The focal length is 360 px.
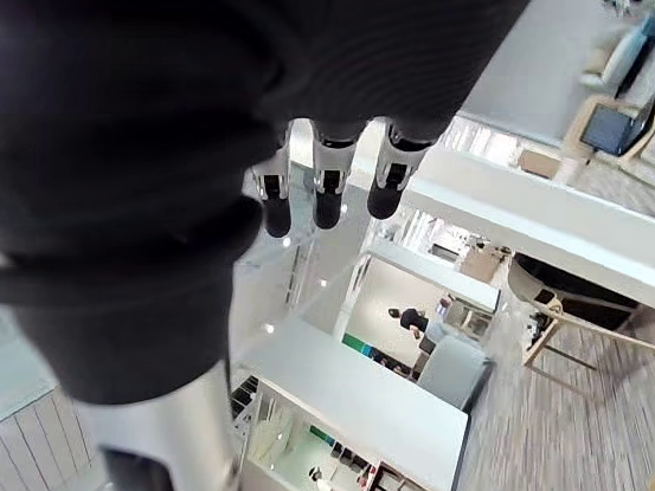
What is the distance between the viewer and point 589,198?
1772 mm

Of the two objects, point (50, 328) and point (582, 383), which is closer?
point (50, 328)

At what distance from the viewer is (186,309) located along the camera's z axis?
0.057m

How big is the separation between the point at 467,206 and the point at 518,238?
314 mm

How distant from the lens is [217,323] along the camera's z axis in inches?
2.46

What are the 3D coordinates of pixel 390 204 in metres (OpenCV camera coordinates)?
(0.032, -0.021, 0.185)

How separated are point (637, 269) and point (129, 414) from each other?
2.270 m

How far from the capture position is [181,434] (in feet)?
0.210

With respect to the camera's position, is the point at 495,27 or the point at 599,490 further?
the point at 599,490

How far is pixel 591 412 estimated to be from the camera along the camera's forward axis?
1778 millimetres

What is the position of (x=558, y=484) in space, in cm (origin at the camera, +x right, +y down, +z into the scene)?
(115.6, 120.0, 173.6)

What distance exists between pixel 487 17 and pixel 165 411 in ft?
0.275

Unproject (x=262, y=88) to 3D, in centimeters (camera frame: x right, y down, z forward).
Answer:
(-0.9, -2.2, 5.2)

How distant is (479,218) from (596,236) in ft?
1.841

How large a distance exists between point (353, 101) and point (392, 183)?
0.335 feet

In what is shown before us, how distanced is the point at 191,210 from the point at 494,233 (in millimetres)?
2137

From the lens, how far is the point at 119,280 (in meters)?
0.050

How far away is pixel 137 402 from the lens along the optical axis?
6.0 cm

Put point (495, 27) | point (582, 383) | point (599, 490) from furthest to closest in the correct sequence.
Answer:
point (582, 383) > point (599, 490) > point (495, 27)

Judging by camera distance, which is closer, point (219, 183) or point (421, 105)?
point (219, 183)

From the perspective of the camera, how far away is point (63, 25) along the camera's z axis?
0.035m

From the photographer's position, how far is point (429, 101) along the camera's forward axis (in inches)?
2.88

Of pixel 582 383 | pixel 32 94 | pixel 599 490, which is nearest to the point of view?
pixel 32 94
